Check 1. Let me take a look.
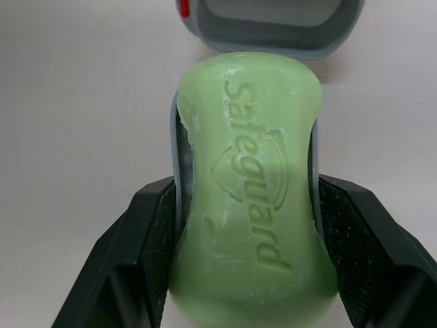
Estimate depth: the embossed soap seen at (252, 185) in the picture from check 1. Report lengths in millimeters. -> Approx. 72 mm
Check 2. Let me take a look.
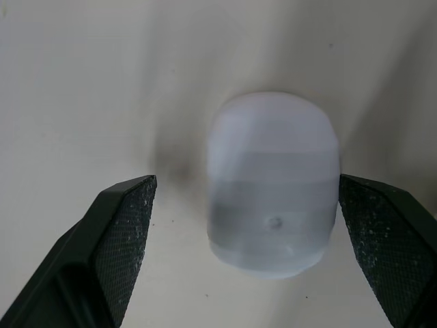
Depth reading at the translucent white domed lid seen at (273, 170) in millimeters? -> Approx. 80 mm
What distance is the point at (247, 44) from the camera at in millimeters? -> Approx. 91 mm
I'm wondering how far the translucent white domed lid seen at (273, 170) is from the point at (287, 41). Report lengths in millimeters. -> Approx. 45 mm
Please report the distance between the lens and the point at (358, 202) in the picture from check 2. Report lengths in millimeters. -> Approx. 81 mm
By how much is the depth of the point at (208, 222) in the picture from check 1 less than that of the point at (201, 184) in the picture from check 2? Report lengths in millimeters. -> 34 mm
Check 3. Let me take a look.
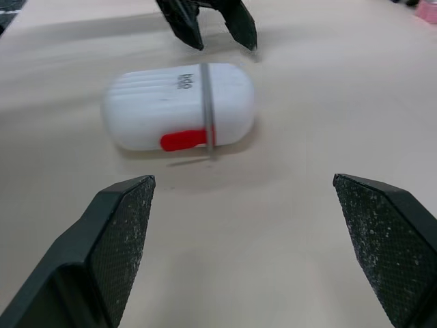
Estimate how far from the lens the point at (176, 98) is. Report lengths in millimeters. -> Approx. 187 mm
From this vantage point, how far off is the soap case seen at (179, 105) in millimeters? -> Approx. 183 mm
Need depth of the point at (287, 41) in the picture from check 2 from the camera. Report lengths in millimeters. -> Approx. 90 mm
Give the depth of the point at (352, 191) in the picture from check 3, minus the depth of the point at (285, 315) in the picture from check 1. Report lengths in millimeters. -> 24 mm
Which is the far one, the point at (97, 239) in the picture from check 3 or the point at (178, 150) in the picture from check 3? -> The point at (178, 150) in the picture from check 3
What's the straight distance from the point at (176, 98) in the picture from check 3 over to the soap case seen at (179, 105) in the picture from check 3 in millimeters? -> Approx. 7 mm
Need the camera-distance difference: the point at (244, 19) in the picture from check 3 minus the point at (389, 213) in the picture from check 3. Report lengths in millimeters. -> Approx. 216 mm
